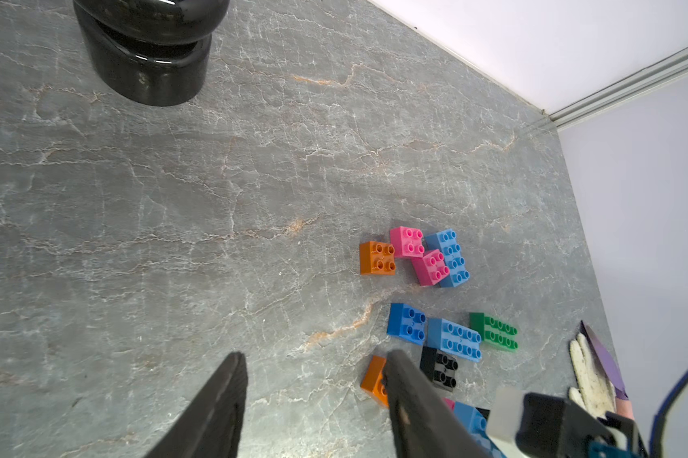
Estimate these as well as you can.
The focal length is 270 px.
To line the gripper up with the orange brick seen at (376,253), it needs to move 0.069 meters to the right.
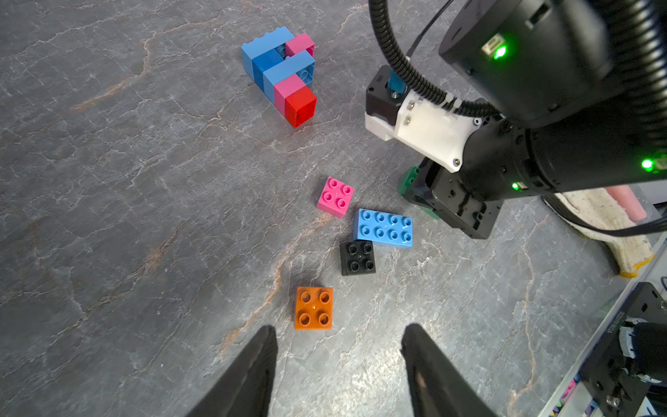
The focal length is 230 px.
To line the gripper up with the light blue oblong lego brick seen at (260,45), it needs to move 0.088 meters to the left.
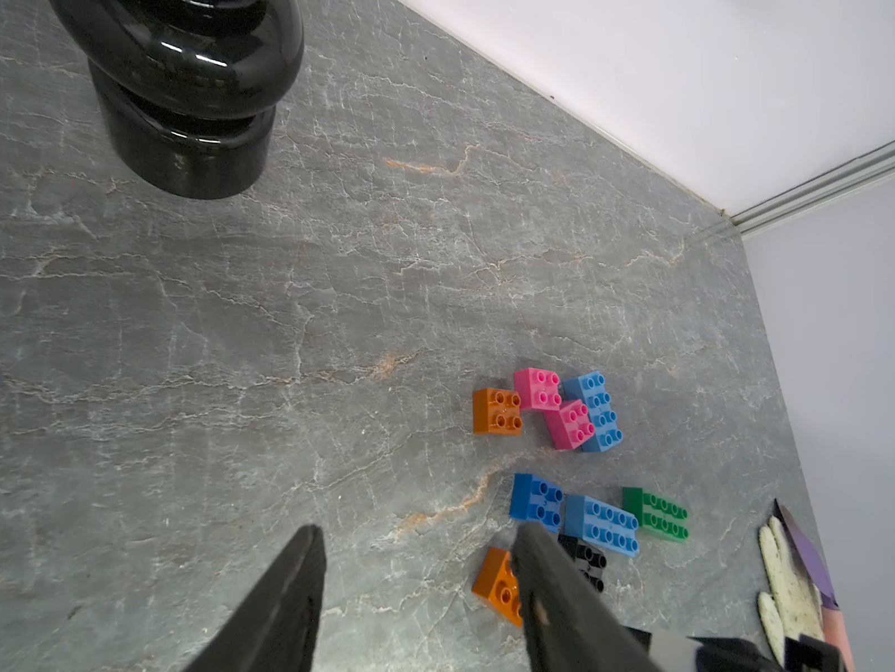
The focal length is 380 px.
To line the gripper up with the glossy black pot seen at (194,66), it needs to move 0.097 meters to the left.
